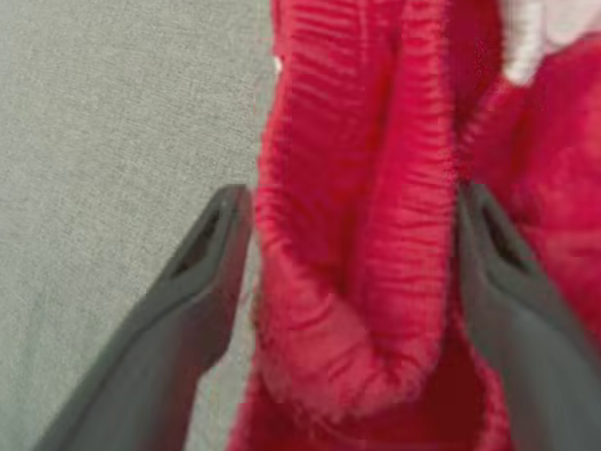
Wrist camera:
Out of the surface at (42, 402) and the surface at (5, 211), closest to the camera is the surface at (42, 402).
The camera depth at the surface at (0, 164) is 325 mm.
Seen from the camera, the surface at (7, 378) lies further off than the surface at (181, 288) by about 195 mm.
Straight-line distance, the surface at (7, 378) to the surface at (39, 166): 103 mm.
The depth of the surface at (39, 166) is 296 mm.
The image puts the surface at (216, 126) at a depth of 216 mm.
